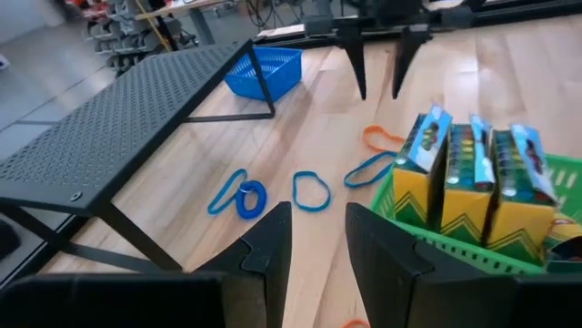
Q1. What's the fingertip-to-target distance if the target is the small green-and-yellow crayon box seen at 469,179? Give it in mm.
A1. 138

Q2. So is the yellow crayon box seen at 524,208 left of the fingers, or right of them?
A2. right

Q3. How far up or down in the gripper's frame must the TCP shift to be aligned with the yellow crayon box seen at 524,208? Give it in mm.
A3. down 28

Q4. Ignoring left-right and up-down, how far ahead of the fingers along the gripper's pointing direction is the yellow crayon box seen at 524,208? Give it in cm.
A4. 6.1

